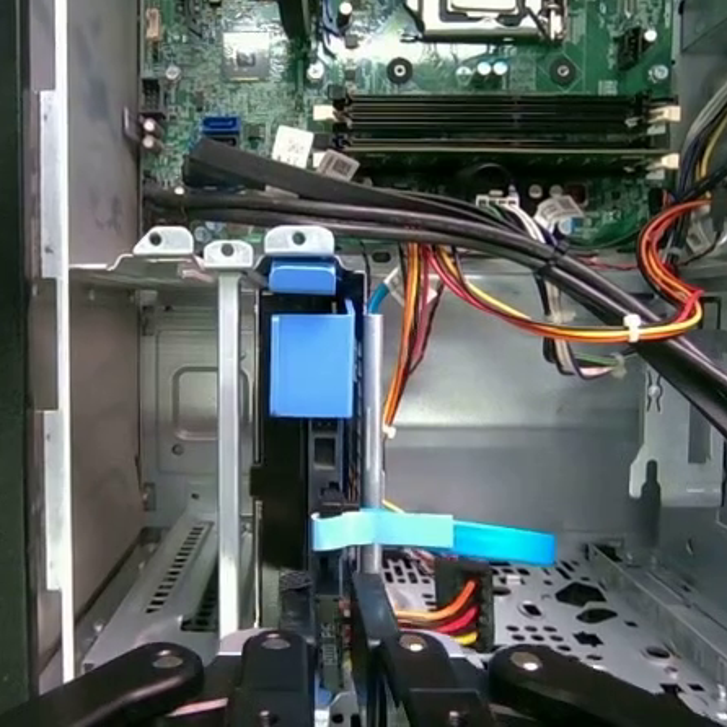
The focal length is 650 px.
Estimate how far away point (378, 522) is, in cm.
15.6
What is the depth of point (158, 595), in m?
0.23
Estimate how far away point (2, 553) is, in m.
0.15
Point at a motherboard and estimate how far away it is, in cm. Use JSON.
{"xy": [468, 70], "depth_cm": 29.5}
